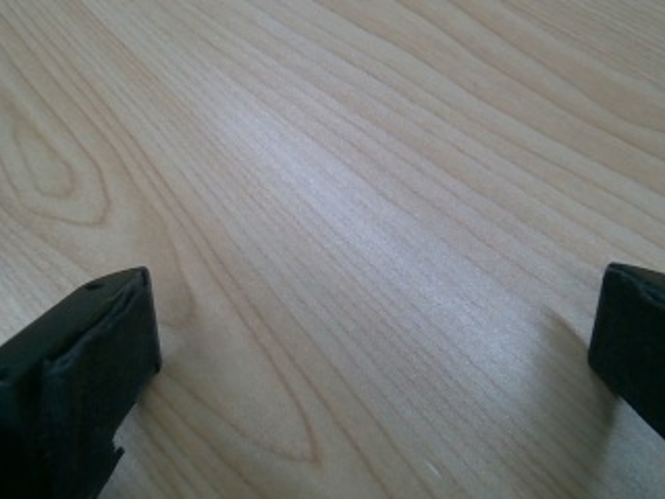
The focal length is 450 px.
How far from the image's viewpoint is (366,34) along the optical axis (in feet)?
0.468

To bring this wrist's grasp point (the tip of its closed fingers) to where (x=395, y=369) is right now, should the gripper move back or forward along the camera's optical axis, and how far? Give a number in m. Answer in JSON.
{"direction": "back", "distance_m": 0.017}

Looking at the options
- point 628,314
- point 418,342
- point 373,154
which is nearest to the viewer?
point 628,314

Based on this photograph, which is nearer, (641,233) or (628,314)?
(628,314)

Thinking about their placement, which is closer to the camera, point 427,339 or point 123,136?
point 427,339

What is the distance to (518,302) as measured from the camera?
102mm

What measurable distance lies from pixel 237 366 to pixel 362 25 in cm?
11.2

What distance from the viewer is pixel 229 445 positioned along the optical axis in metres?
0.088

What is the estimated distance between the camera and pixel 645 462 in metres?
0.087

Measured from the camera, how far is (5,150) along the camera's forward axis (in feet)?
0.399

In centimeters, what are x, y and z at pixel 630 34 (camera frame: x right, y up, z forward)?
(9.5, 6.9, 14.3)

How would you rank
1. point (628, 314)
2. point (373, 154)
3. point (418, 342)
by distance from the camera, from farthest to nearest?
point (373, 154) → point (418, 342) → point (628, 314)

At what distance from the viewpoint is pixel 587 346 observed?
9.7 cm

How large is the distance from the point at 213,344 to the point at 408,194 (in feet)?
0.195

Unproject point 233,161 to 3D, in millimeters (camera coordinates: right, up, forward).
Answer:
(-26, 23, 120)

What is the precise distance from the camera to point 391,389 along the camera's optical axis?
0.093 meters

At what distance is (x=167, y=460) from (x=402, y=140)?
9.4cm

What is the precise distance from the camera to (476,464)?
8.7cm

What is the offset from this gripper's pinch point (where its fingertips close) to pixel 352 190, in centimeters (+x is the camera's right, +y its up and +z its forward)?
(-0.4, 2.2, 0.3)

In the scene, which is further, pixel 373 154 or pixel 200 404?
pixel 373 154

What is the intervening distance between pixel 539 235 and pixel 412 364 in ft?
0.150

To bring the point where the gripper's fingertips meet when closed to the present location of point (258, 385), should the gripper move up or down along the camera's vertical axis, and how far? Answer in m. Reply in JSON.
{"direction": "down", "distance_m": 0.022}

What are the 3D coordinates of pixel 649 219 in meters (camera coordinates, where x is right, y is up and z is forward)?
(0.079, 0.008, 0.112)

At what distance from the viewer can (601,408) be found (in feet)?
0.300

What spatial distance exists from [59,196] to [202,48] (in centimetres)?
6.2

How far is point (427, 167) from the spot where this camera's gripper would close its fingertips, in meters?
0.033

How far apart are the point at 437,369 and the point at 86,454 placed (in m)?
0.065
